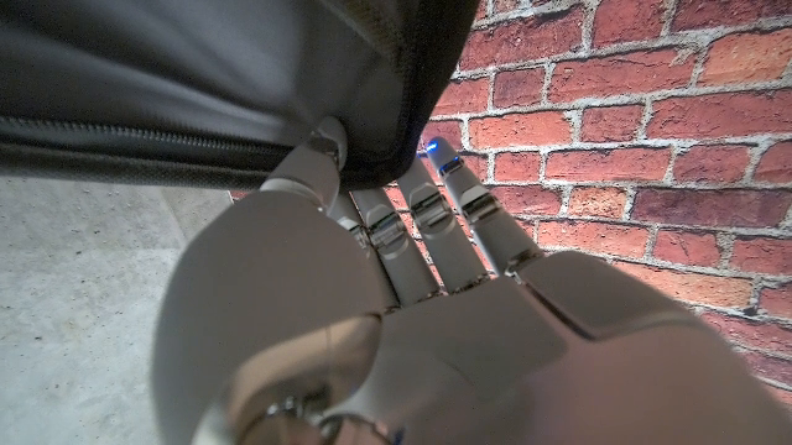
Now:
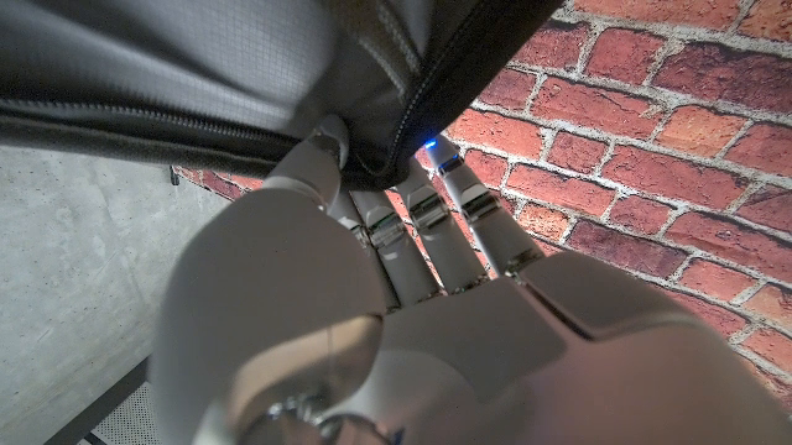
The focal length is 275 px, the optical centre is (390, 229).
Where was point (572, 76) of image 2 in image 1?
[581, 54]
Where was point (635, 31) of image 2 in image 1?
out of view
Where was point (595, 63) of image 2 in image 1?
[602, 35]
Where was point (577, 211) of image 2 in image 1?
[633, 181]
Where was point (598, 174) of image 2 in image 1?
[643, 137]
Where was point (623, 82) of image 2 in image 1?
[638, 41]
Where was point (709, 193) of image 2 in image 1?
[791, 117]
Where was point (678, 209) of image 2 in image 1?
[760, 145]
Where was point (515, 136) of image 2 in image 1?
[540, 128]
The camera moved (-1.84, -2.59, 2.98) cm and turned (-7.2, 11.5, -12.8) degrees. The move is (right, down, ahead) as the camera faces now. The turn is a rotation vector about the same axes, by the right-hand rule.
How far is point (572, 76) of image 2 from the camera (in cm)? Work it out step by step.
In image 1: (581, 54)
Lens distortion: small, but non-square pixels can throw off triangulation
Depth by eye ≈ 44.0 cm
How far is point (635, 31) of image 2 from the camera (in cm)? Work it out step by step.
In image 1: out of view, so can't triangulate
Depth by eye ≈ 39.3 cm
